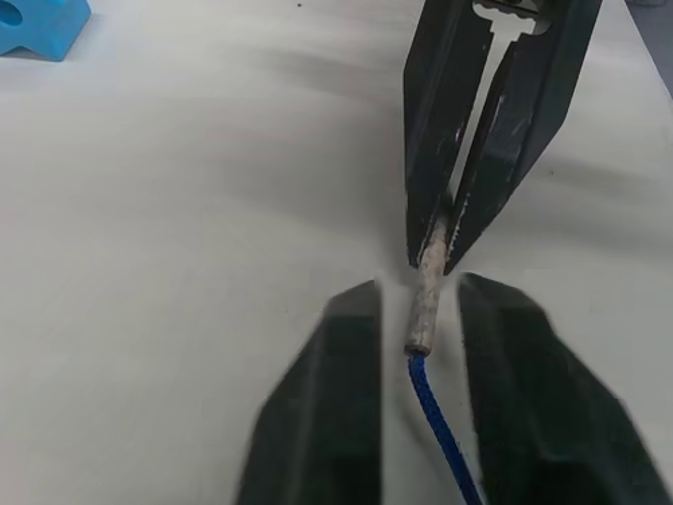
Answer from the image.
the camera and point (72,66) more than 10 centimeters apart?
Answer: yes
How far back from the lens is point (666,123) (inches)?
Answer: ~7.0 inches
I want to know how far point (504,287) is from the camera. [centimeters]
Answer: ~8.8 centimeters
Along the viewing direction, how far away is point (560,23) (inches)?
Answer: ~4.0 inches
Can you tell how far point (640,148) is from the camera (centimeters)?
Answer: ~16.8 centimeters
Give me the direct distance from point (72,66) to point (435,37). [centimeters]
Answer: ~11.7 centimeters
